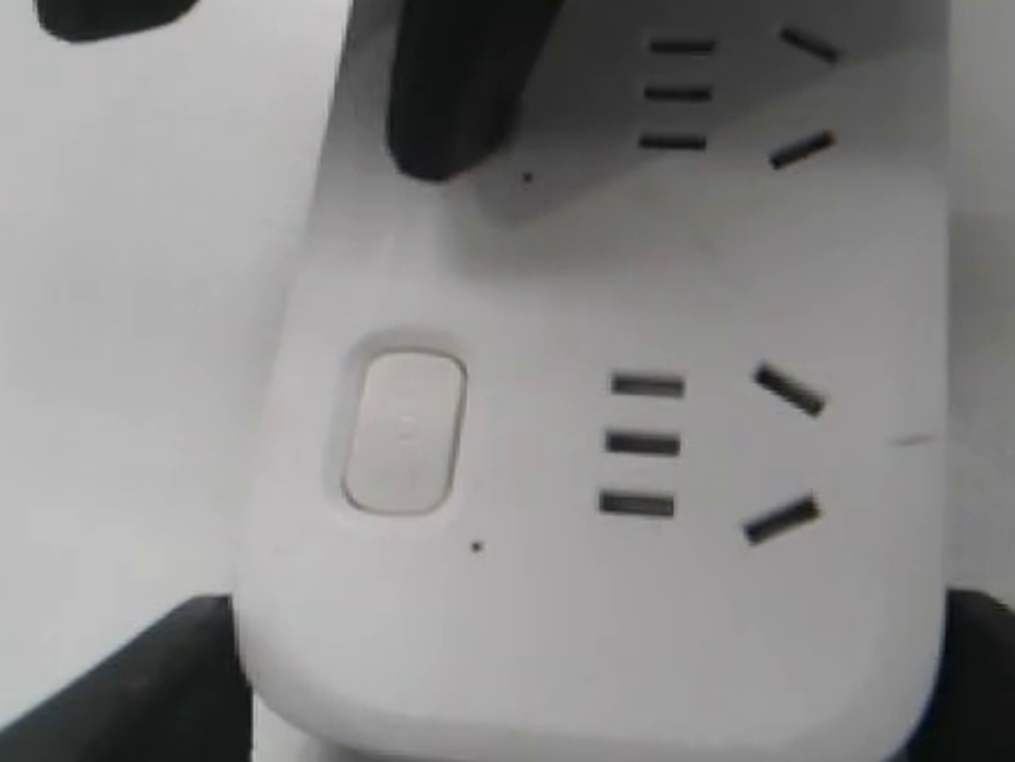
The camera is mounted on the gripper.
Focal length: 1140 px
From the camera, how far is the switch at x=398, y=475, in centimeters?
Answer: Approximately 11.6cm.
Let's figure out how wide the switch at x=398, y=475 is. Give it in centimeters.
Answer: Approximately 1.1cm.
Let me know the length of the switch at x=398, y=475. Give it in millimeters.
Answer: Approximately 17mm.
